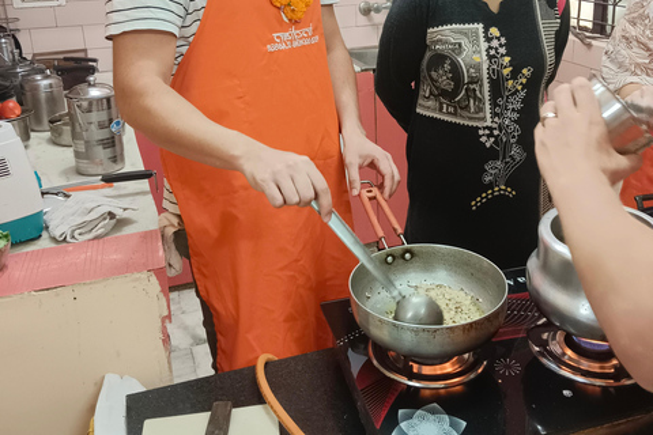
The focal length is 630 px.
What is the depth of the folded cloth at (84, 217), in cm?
144.3
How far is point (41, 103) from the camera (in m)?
2.297
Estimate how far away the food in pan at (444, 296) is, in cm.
109.7
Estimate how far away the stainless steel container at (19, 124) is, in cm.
205.5
